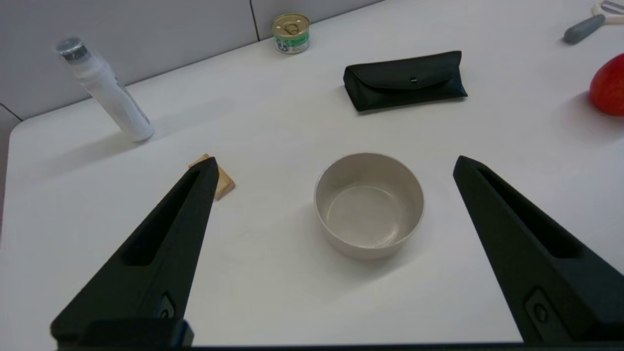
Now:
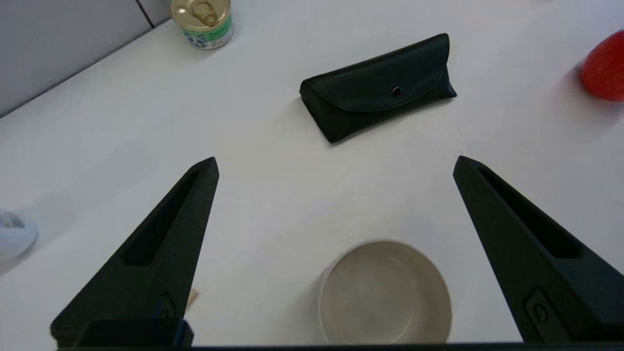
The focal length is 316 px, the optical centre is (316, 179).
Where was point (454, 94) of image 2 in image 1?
[465, 94]
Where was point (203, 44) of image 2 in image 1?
[286, 48]
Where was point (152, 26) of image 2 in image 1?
[258, 40]
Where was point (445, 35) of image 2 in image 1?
[459, 51]
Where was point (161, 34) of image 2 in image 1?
[263, 44]
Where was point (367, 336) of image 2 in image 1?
[356, 241]
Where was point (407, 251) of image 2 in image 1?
[397, 169]
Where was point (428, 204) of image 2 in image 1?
[430, 162]
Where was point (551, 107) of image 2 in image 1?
[556, 115]
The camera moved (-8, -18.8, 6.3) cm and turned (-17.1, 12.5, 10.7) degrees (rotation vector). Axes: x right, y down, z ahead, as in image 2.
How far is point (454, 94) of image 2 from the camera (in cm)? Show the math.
Same point in image 1: (465, 94)
Lens distortion: small
With the camera's turn undone = (465, 94) rotated by (17.1, -12.5, -10.7) degrees = (374, -31)
Shift in y = -31 − 94 = -125 px
Pixels from centre = -31 − 179 = -210 px
Depth = (focal length × move down − pixels from centre × move ahead) ÷ shift = (316 × (-18.8) − (-210) × 6.3) ÷ (-125) = (-5940.8 − (-1323)) ÷ (-125) = -4617.8 ÷ (-125) = 36.9 cm
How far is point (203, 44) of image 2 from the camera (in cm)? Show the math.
Same point in image 1: (286, 48)
Lens distortion: small
With the camera's turn undone = (286, 48) rotated by (17.1, -12.5, -10.7) degrees = (158, -78)
Shift in y = -78 − 44 = -122 px
Pixels from centre = -78 − 179 = -257 px
Depth = (focal length × move down − pixels from centre × move ahead) ÷ shift = (316 × (-18.8) − (-257) × 6.3) ÷ (-122) = (-5940.8 − (-1619.1)) ÷ (-122) = -4321.7 ÷ (-122) = 35.4 cm
